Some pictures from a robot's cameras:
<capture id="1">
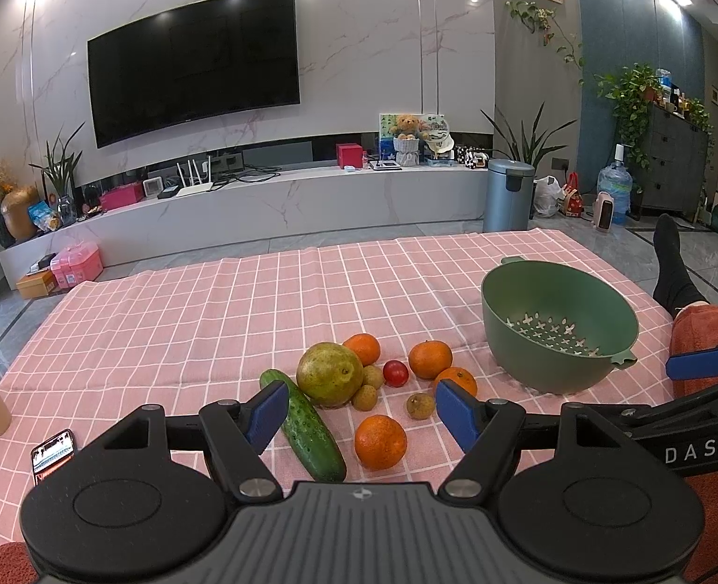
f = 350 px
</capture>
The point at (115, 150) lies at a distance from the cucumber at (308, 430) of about 2115 mm.
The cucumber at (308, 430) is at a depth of 271 mm.
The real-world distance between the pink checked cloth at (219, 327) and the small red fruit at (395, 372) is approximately 258 mm.
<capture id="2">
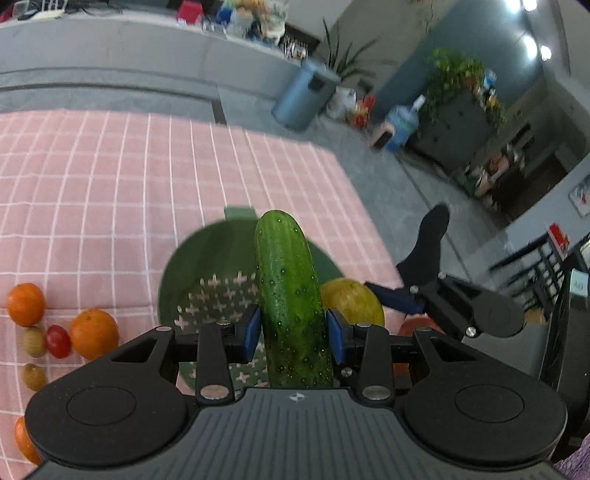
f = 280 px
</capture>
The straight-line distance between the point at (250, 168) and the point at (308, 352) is 356 mm.
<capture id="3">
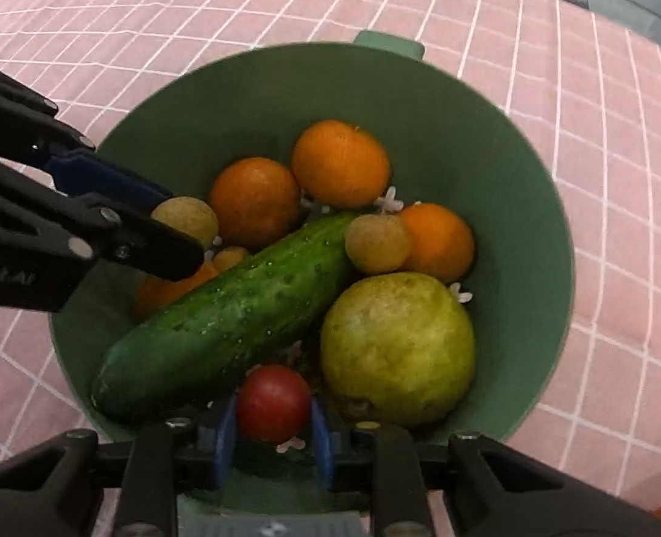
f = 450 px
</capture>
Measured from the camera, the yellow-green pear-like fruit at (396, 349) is 146 mm away.
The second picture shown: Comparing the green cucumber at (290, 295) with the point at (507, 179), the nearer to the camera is the green cucumber at (290, 295).
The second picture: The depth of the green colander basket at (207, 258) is 254 mm.
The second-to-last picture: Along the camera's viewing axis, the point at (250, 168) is 429 mm out.
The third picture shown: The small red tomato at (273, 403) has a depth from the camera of 132 mm.
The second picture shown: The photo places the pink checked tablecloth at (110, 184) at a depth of 277 mm.
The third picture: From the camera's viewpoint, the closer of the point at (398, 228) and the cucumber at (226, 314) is the cucumber at (226, 314).
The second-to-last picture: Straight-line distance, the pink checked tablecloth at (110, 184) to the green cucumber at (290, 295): 282 mm.
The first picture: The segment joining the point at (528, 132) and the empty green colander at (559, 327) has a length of 2064 mm.
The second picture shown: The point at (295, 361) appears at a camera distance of 129 mm.
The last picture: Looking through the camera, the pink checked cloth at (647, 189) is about 250 mm away.
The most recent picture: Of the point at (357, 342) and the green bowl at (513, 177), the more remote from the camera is the green bowl at (513, 177).
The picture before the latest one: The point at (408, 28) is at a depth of 1503 mm.
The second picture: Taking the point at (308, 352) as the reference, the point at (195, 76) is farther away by 1131 mm.
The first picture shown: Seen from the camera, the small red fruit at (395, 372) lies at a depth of 349 mm.
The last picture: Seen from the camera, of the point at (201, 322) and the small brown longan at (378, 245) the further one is the small brown longan at (378, 245).
